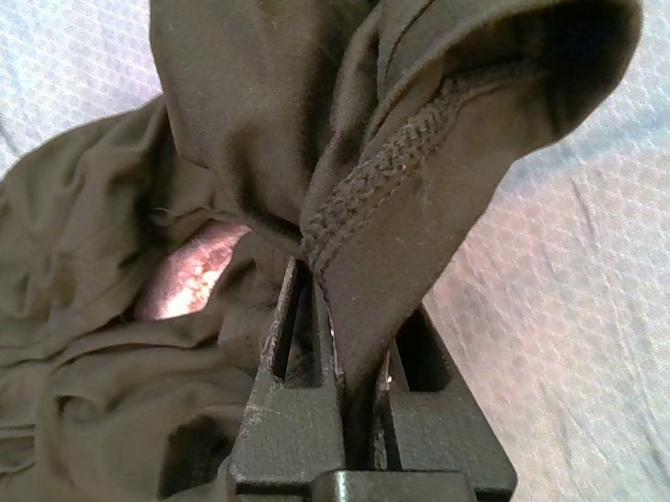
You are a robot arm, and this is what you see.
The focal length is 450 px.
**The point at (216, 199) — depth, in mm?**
That's 215 mm.

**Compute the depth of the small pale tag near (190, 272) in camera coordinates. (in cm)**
Roughly 23.0 cm from the viewpoint.

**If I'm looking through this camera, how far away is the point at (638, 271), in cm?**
Roughly 20.5 cm.

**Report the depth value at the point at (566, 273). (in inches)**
The depth is 8.1 in.

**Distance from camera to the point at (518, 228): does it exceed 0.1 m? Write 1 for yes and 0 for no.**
1

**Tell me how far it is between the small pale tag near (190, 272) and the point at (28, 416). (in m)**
Straight line: 0.128 m.

